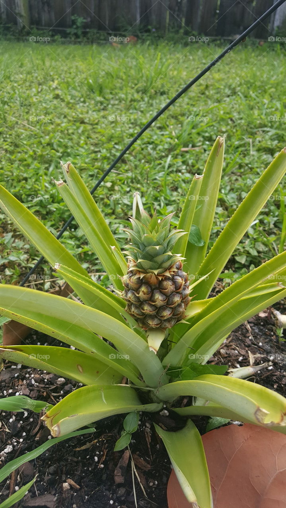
Query: The pineapple @ <154, 274> is how far from the camera in m?
Result: 0.608 m
Query: How far into the scene is the long green leaf @ <205, 206>, counting from the camera in m?
Result: 0.772 m
Query: Say the depth of the pineapple crown @ <152, 244>. (in m)
Result: 0.602 m
Query: How much distance separates the camera from the spot at <157, 239> in m?
Result: 0.601 m
Query: Depth comparison between the spot at <168, 237> and the spot at <234, 358>: which is farther?
Result: The spot at <234, 358>
